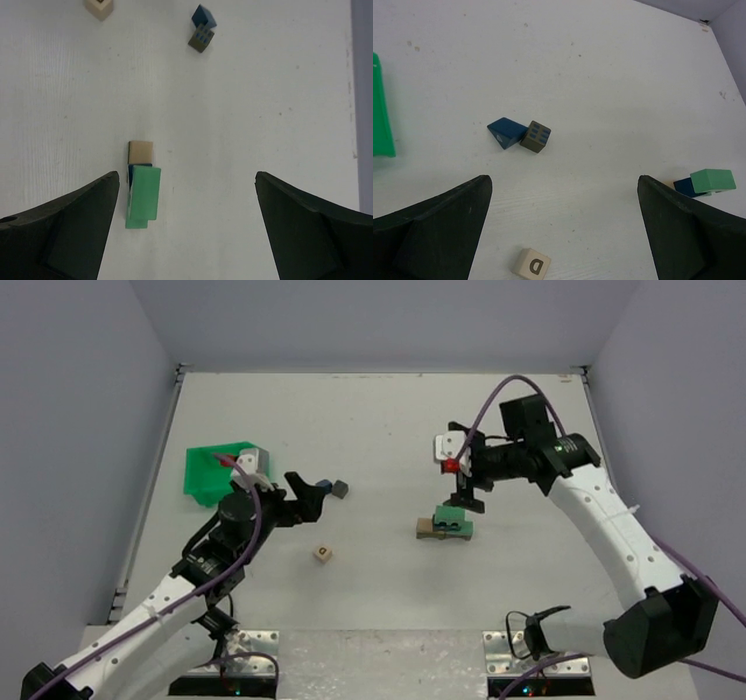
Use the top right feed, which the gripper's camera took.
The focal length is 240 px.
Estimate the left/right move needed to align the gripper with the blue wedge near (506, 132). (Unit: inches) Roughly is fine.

3 in to the left

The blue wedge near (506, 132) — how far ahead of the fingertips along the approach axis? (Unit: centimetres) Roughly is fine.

Approximately 14 cm

